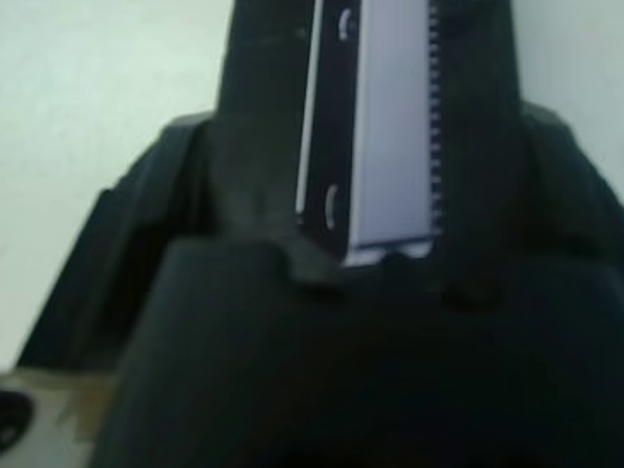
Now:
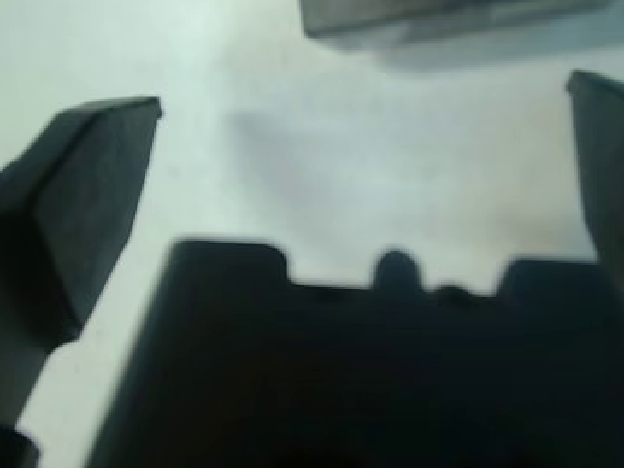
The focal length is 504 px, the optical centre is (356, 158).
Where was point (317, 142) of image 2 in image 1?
hidden
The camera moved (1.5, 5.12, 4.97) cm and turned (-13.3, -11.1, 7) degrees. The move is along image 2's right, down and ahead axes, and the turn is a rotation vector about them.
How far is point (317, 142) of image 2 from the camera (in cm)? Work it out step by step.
Same point in image 1: hidden, so can't triangulate
Depth by eye ≈ 11.0 cm
